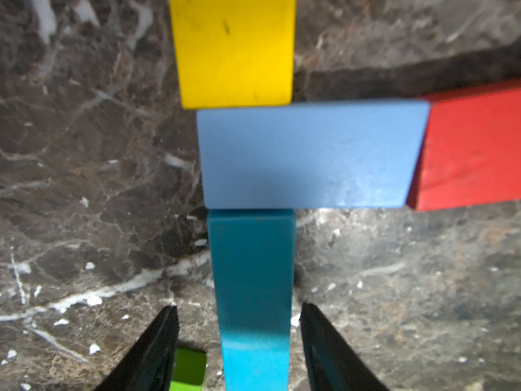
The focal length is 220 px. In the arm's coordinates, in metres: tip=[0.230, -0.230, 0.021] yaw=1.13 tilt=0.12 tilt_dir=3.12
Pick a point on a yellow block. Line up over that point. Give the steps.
Yellow block: at (233, 37)
Going straight down, the gripper lands at: (236, 313)
Offset right in the image ≈ 0.000 m
Offset up in the image ≈ 0.094 m
Image right, in the arm's axes = (cos(yaw), sin(yaw)) = (cos(1.13), sin(1.13)) = (0.427, 0.904)
Image up, in the arm's axes = (-sin(yaw), cos(yaw)) = (-0.904, 0.427)
Move = offset right · image right + offset up · image up = 0.000 · (0.427, 0.904) + 0.094 · (-0.904, 0.427) = (-0.085, 0.040) m
Target = tip + move = (0.230, -0.230) + (-0.085, 0.040) = (0.145, -0.190) m
Length of the move = √((-0.085)² + 0.040²) = 0.094 m
Already lined up (within 0.02 m)? 0.094 ≥ 0.02, so no
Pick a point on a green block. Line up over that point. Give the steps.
Green block: at (190, 361)
Going straight down, the gripper lands at: (236, 313)
Offset right in the image ≈ -0.024 m
Offset up in the image ≈ -0.033 m
Image right, in the arm's axes = (cos(yaw), sin(yaw)) = (cos(1.13), sin(1.13)) = (0.427, 0.904)
Image up, in the arm's axes = (-sin(yaw), cos(yaw)) = (-0.904, 0.427)
Move = offset right · image right + offset up · image up = -0.024 · (0.427, 0.904) + (-0.033) · (-0.904, 0.427) = (0.020, -0.036) m
Target = tip + move = (0.230, -0.230) + (0.020, -0.036) = (0.250, -0.266) m
Length of the move = √(0.020² + (-0.036)²) = 0.041 m
Already lined up (within 0.02 m)? 0.041 ≥ 0.02, so no
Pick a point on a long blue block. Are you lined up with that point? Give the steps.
Long blue block: at (301, 155)
Going straight down, the gripper lands at: (236, 313)
Offset right in the image ≈ 0.018 m
Offset up in the image ≈ 0.068 m
Image right, in the arm's axes = (cos(yaw), sin(yaw)) = (cos(1.13), sin(1.13)) = (0.427, 0.904)
Image up, in the arm's axes = (-sin(yaw), cos(yaw)) = (-0.904, 0.427)
Move = offset right · image right + offset up · image up = 0.018 · (0.427, 0.904) + 0.068 · (-0.904, 0.427) = (-0.054, 0.045) m
Target = tip + move = (0.230, -0.230) + (-0.054, 0.045) = (0.176, -0.185) m
Length of the move = √((-0.054)² + 0.045²) = 0.070 m
Lined up (within 0.02 m)? 0.070 ≥ 0.02, so no
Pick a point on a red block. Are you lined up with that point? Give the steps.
Red block: at (487, 151)
Going straight down, the gripper lands at: (236, 313)
Offset right in the image ≈ 0.066 m
Offset up in the image ≈ 0.070 m
Image right, in the arm's axes = (cos(yaw), sin(yaw)) = (cos(1.13), sin(1.13)) = (0.427, 0.904)
Image up, in the arm's axes = (-sin(yaw), cos(yaw)) = (-0.904, 0.427)
Move = offset right · image right + offset up · image up = 0.066 · (0.427, 0.904) + 0.070 · (-0.904, 0.427) = (-0.035, 0.090) m
Target = tip + move = (0.230, -0.230) + (-0.035, 0.090) = (0.195, -0.140) m
Length of the move = √((-0.035)² + 0.090²) = 0.097 m
Lined up (within 0.02 m)? 0.097 ≥ 0.02, so no
